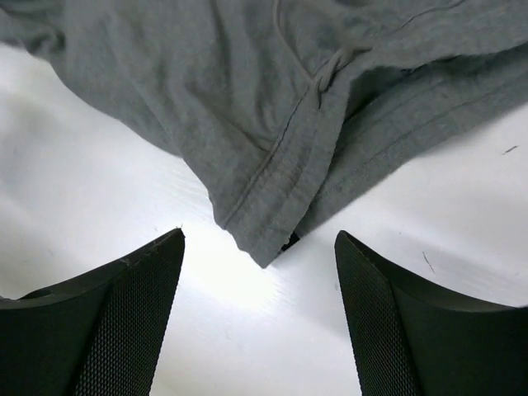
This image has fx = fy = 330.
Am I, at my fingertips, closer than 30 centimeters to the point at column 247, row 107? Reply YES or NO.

YES.

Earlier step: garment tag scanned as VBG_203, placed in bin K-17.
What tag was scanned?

The scanned garment tag was VBG_203.

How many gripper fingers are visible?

Two fingers.

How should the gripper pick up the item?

Close the fingers gently on a raised fold and lift slowly so it doesn't slip.

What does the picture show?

A crumpled dark grey cloth item lies on a white surface, with two black ridged gripper fingers in the foreground.

